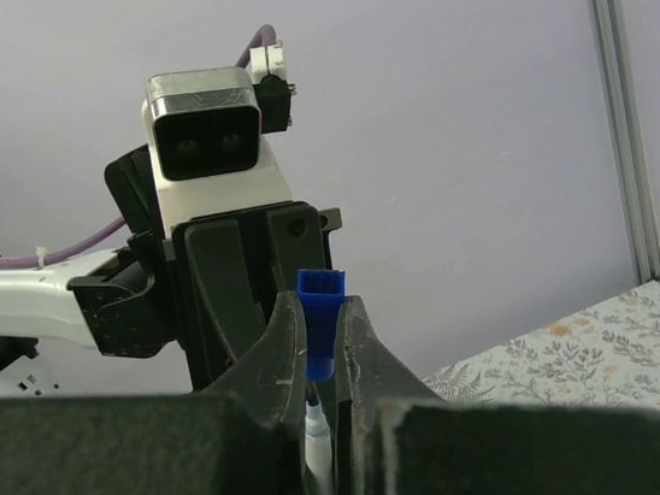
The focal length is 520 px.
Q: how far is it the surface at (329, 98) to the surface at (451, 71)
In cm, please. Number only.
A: 18
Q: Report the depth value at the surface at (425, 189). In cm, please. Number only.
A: 79
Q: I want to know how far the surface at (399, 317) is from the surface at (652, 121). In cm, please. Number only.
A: 48
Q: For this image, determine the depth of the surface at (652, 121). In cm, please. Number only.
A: 76
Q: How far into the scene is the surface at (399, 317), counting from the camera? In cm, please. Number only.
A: 84
